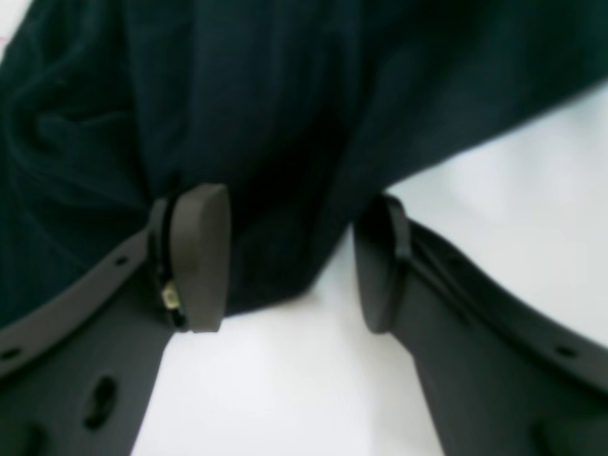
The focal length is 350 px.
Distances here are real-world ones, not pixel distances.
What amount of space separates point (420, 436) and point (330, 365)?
3.7 centimetres

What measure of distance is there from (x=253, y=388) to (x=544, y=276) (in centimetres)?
11.7

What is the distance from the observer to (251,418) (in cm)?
14.8

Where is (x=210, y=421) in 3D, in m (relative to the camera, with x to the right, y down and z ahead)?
(-0.044, 0.090, 0.159)

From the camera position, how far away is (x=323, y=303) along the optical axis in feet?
0.433

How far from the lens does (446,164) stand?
11.2cm

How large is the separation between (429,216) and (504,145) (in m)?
0.030

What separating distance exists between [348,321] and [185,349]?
9.2 centimetres

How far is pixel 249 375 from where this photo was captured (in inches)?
5.96

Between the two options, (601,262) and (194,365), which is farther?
(194,365)

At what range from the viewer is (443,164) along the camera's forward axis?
0.370 feet

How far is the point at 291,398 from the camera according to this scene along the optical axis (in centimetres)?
14.0

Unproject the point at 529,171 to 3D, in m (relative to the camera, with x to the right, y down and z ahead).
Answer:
(0.070, -0.017, 0.111)

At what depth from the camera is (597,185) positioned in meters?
0.102

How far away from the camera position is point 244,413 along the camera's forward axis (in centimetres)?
15.0

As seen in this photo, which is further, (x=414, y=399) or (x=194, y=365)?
(x=194, y=365)

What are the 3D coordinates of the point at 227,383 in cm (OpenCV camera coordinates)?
(-3.5, 7.1, 15.7)

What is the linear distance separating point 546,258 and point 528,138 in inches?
1.42

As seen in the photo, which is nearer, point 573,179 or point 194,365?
point 573,179

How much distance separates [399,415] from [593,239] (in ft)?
0.261

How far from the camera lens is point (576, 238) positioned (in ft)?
0.338
